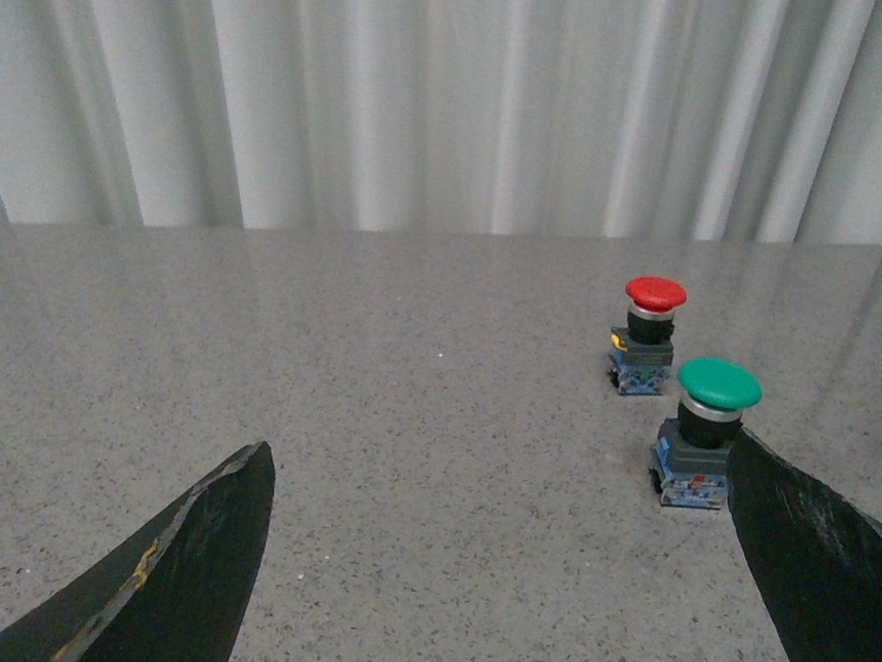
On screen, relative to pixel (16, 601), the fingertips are higher.
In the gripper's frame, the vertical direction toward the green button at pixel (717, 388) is down.
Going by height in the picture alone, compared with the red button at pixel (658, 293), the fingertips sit lower.
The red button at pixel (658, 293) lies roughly 278 millimetres from the fingertips.
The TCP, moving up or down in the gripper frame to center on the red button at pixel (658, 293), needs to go 77 millimetres down.
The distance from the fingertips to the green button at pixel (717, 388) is 191 millimetres.
